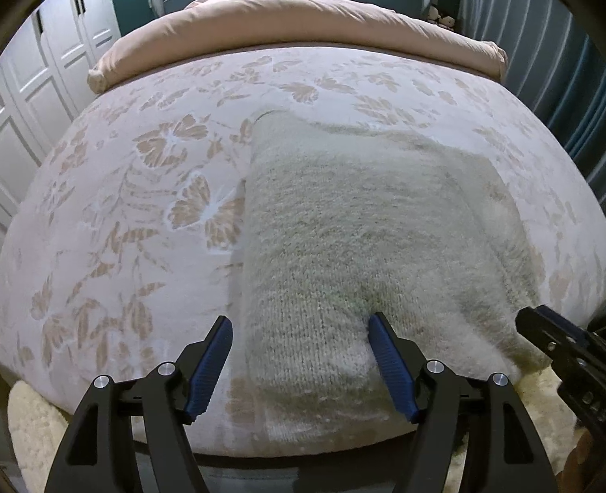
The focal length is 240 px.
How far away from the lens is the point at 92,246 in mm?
211

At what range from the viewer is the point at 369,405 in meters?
0.095

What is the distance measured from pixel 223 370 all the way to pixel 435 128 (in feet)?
1.390

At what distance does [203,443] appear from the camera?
0.438 feet

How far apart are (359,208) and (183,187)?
211mm

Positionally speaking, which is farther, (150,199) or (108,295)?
(150,199)

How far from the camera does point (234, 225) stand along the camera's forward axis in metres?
0.227

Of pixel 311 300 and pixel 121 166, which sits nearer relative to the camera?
pixel 311 300

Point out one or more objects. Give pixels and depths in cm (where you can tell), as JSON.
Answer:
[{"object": "bed", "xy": [122, 213], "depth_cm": 23.7}, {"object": "rolled pinkish duvet", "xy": [300, 29]}, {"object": "cream knitted sweater", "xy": [363, 246], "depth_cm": 12.9}]

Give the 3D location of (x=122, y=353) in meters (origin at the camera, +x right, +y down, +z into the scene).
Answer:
(-0.162, 0.094, 0.157)

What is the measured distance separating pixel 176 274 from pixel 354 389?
0.179m

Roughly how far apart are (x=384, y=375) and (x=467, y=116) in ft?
1.683

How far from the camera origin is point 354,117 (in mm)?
322

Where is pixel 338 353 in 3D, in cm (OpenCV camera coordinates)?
(1.6, 4.8, 10.1)

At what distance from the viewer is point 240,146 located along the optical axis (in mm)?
288

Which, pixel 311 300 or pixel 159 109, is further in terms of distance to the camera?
pixel 159 109

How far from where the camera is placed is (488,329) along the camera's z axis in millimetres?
115

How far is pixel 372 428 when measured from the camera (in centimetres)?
9.8
